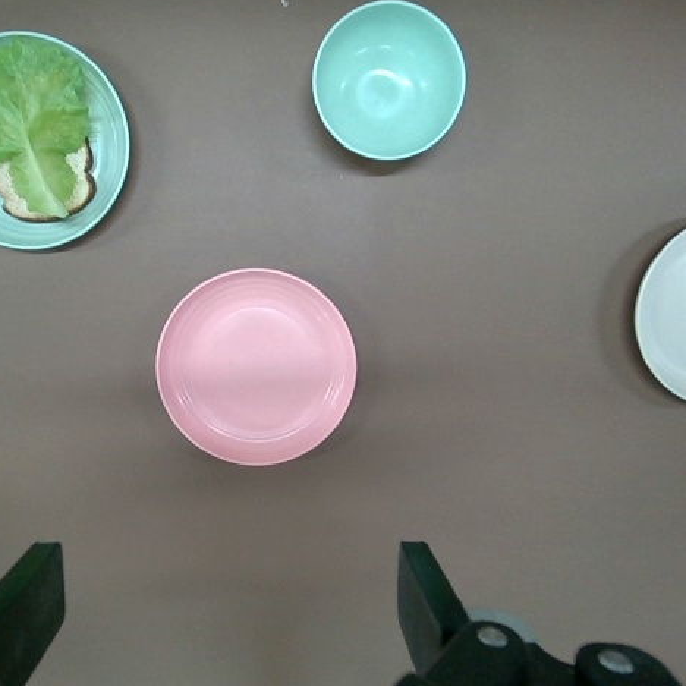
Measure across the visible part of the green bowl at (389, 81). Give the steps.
Real size ≈ 13.7 cm
Edges: (311, 80), (466, 80)
Size in the image = 466 - 311 = 155 px
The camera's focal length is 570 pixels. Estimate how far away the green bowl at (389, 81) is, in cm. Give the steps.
Depth = focal length * real size / size in the image = 570 * 13.7 / 155 = 50.4 cm
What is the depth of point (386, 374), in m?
0.59
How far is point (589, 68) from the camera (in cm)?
54.3
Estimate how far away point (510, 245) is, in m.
0.57
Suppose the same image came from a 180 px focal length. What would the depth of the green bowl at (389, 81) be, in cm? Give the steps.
Depth = focal length * real size / size in the image = 180 * 13.7 / 155 = 15.9 cm
